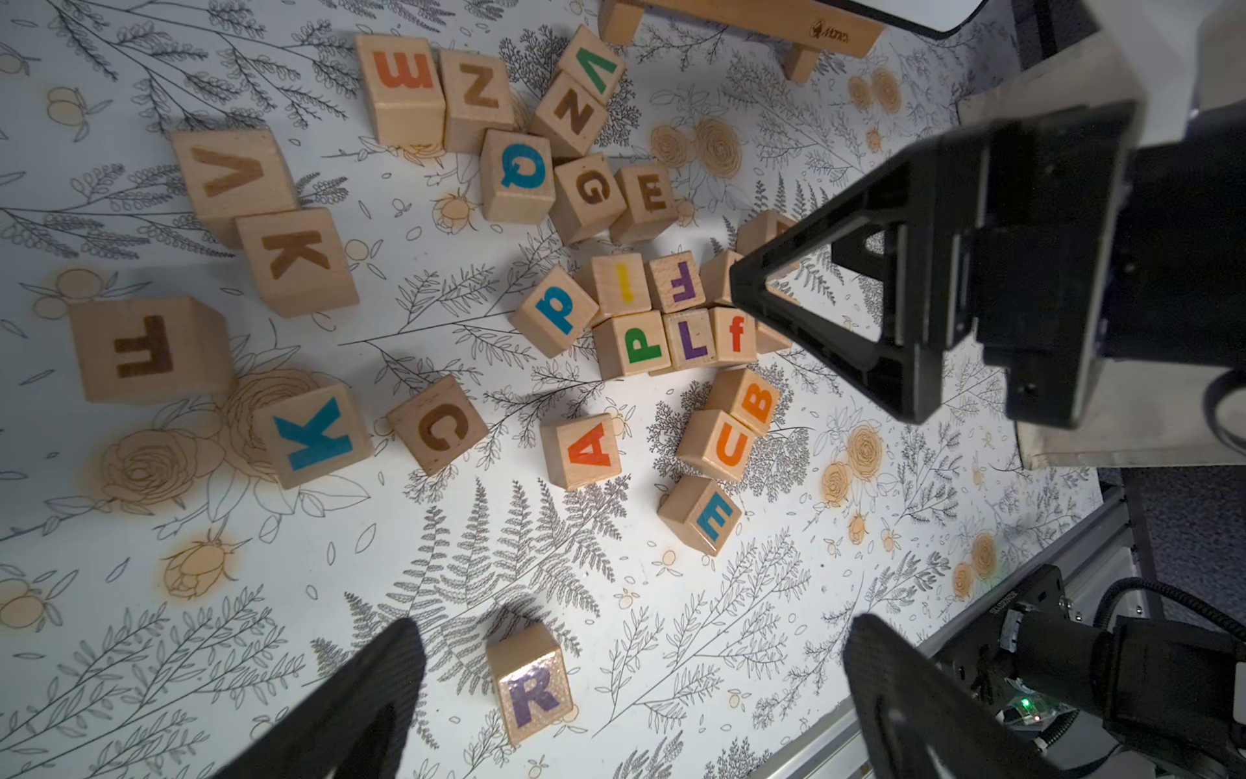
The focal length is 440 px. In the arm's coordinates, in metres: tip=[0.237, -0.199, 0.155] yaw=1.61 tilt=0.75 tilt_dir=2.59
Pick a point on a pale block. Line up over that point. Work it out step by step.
Pale block: at (439, 426)
Going straight down, the gripper lands at: (500, 530)
Gap right in the image ≈ -0.033 m
Gap up in the image ≈ 0.047 m
Image right, in the arm's axes = (cos(yaw), sin(yaw)) = (cos(1.61), sin(1.61)) = (-0.039, 0.999)
Image up, in the arm's axes = (-sin(yaw), cos(yaw)) = (-0.999, -0.039)
Move = gap right × image right + gap up × image up = -0.033 × (-0.039, 0.999) + 0.047 × (-0.999, -0.039) = (-0.046, -0.035) m
Goal = tip + move = (0.237, -0.199) + (-0.046, -0.035) = (0.191, -0.234) m
Distance to move = √((-0.046)² + (-0.035)²) = 0.058 m
Lined up to begin with (within 0.02 m)? 0.058 ≥ 0.02, so no
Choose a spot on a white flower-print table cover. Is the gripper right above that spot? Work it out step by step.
White flower-print table cover: at (196, 588)
Going straight down, the gripper lands at: (500, 530)
Gap right in the image ≈ -0.114 m
Gap up in the image ≈ -0.012 m
Image right, in the arm's axes = (cos(yaw), sin(yaw)) = (cos(1.61), sin(1.61)) = (-0.039, 0.999)
Image up, in the arm's axes = (-sin(yaw), cos(yaw)) = (-0.999, -0.039)
Move = gap right × image right + gap up × image up = -0.114 × (-0.039, 0.999) + (-0.012) × (-0.999, -0.039) = (0.016, -0.113) m
Goal = tip + move = (0.237, -0.199) + (0.016, -0.113) = (0.253, -0.312) m
Distance to move = √(0.016² + (-0.113)²) = 0.114 m
Lined up (within 0.02 m)? 0.114 ≥ 0.02, so no
